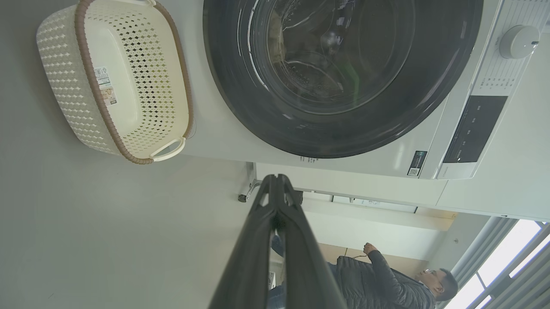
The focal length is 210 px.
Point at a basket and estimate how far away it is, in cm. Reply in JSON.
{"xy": [108, 40], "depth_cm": 43.2}
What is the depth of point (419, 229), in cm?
377.0
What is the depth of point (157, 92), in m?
0.51
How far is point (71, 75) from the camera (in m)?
0.29
